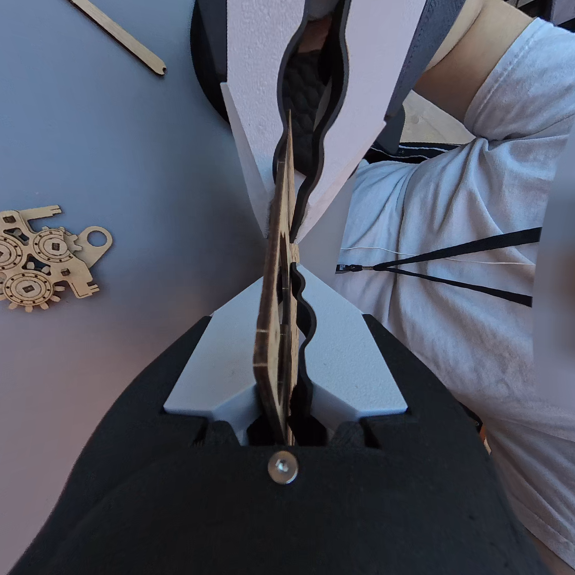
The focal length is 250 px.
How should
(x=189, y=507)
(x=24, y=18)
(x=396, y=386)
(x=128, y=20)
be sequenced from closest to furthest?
1. (x=189, y=507)
2. (x=396, y=386)
3. (x=24, y=18)
4. (x=128, y=20)

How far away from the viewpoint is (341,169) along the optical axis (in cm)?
10.9

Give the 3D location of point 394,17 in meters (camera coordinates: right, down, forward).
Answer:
(0.036, -0.090, 0.085)

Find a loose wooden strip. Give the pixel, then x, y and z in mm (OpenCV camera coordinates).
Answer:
[116,28], at (-98, -148, 148)

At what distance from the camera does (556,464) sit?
0.797 ft

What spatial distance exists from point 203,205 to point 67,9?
4.59 inches

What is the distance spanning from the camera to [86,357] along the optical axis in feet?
0.586

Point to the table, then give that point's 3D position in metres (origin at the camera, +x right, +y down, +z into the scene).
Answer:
[119,152], at (-0.107, -0.086, 0.165)

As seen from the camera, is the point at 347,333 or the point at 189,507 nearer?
the point at 189,507

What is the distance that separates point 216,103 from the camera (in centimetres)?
18.7

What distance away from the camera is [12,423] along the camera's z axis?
0.162 meters

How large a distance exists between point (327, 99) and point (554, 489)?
38.9 cm

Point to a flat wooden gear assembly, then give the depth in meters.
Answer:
(37, 260), 0.150 meters

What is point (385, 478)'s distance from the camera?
48 mm

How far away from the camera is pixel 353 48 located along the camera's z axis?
3.47 inches

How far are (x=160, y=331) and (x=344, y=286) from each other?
258mm

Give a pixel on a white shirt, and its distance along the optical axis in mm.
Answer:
[446,315], 312 mm

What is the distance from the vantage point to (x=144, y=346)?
20.1 cm

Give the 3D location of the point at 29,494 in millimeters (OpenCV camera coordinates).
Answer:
(-179, 144, 176)

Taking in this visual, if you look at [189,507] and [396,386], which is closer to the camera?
[189,507]

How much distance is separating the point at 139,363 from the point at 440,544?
0.706 feet

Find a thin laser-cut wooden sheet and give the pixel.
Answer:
(279, 315)
